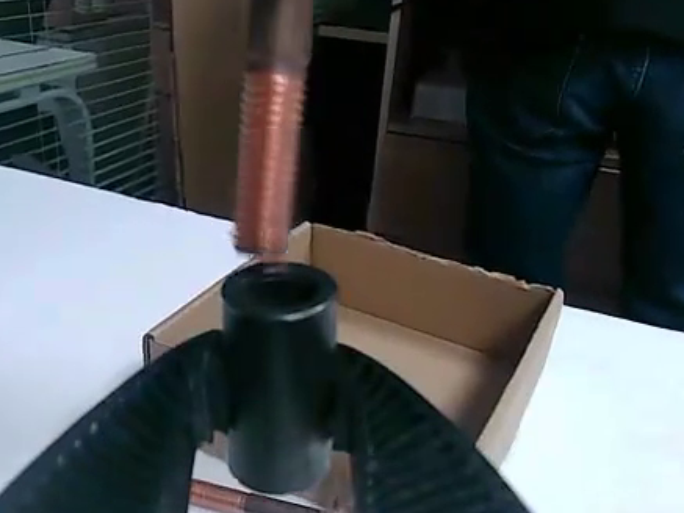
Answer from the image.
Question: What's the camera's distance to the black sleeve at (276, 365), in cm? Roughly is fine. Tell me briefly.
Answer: The black sleeve at (276, 365) sits 12cm from the camera.

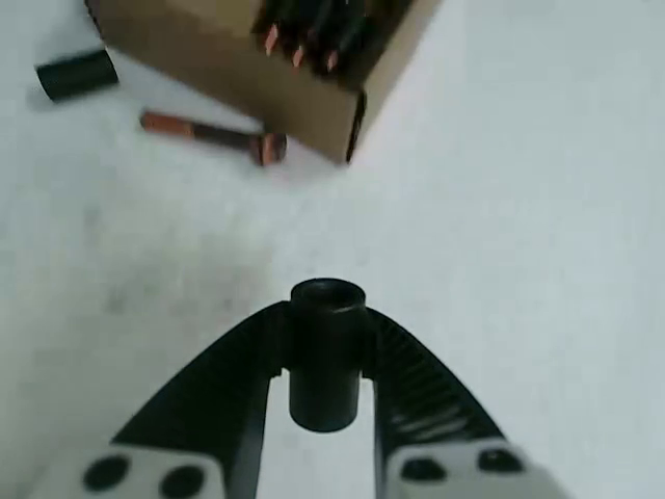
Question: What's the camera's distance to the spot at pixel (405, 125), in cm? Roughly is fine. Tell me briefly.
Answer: The spot at pixel (405, 125) sits 26cm from the camera.

